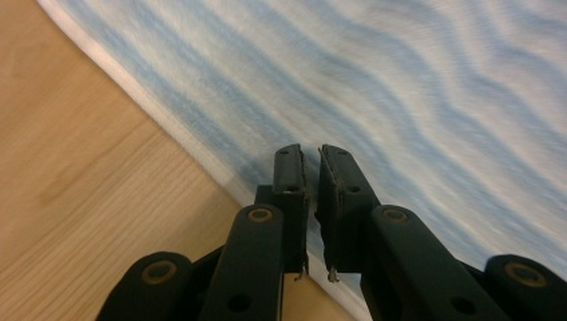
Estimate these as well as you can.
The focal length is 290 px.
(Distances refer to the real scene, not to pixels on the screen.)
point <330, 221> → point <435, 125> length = 0.074 meters
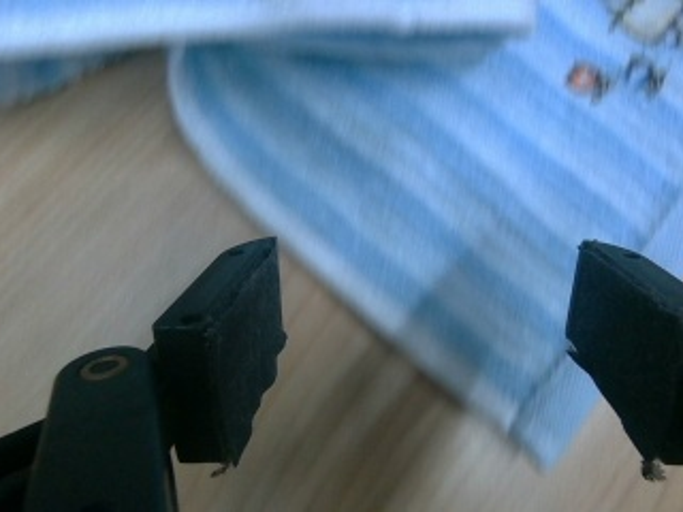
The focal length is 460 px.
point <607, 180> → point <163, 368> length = 0.131 meters
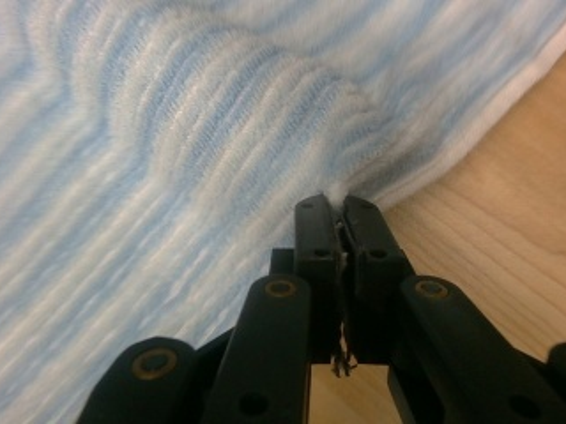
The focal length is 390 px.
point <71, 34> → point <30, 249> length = 0.070 meters
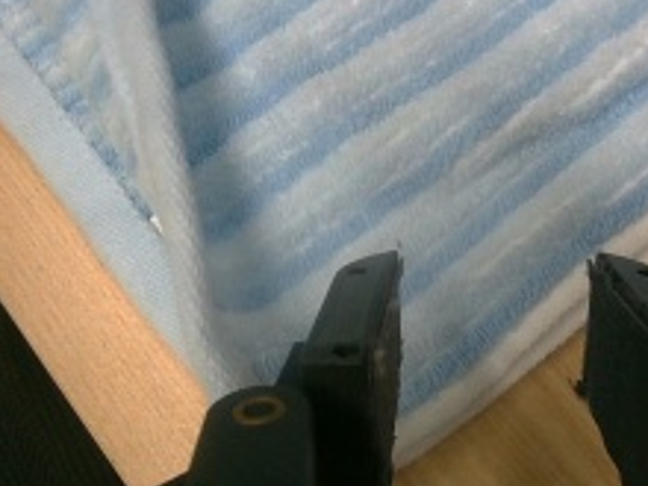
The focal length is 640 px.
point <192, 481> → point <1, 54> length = 0.157 meters
